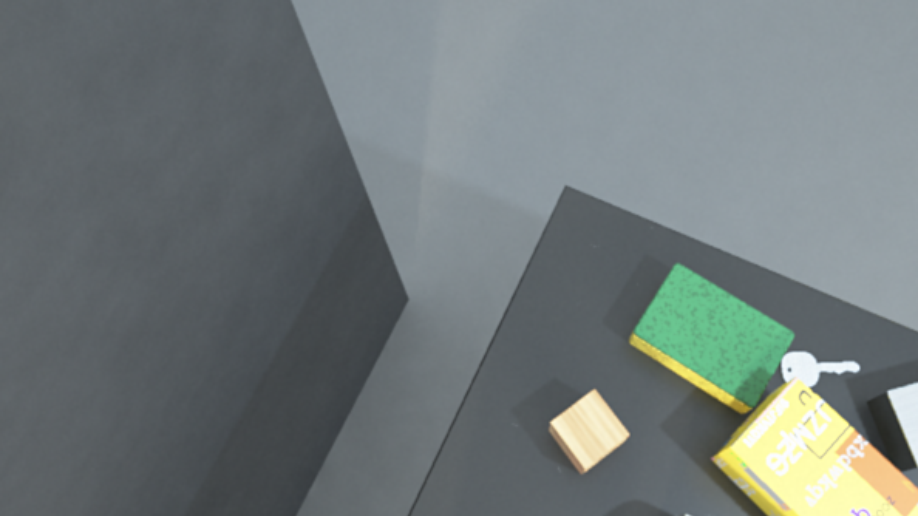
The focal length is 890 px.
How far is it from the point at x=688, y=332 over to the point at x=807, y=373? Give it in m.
0.10 m
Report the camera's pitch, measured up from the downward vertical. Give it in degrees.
19 degrees
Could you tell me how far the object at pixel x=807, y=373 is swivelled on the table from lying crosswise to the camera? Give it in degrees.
1 degree
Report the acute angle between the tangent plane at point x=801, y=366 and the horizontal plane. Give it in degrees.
0 degrees
